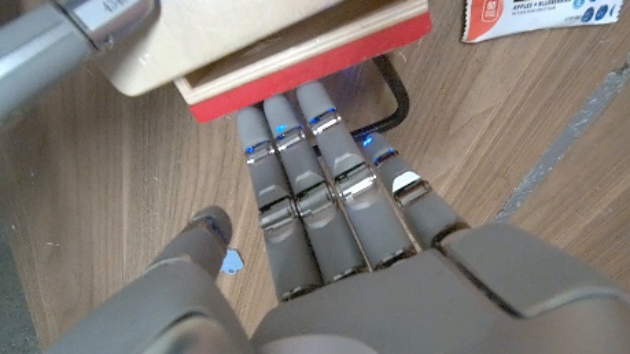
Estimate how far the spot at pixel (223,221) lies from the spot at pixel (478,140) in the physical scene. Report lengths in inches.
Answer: 9.2
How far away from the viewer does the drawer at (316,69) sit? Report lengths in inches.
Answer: 5.6
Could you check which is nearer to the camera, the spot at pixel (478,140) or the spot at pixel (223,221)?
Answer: spot at pixel (223,221)
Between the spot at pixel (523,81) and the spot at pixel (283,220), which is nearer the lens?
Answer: spot at pixel (283,220)
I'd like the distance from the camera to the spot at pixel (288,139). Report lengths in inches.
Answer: 5.2
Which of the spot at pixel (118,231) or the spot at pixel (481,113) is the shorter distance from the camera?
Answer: spot at pixel (481,113)
